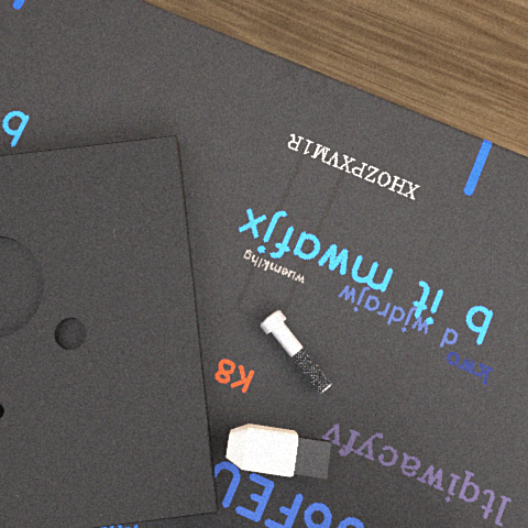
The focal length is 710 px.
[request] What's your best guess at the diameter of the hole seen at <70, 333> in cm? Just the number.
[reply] 1.2
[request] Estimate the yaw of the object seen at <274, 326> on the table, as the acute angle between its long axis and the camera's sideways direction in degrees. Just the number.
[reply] 52
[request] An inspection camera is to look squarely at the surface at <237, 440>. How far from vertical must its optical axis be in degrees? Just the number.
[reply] 34
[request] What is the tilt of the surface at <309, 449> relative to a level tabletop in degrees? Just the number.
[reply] 0
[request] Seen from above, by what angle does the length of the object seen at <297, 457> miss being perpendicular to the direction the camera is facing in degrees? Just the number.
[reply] 8
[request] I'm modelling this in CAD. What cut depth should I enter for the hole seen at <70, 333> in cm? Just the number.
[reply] 0.6
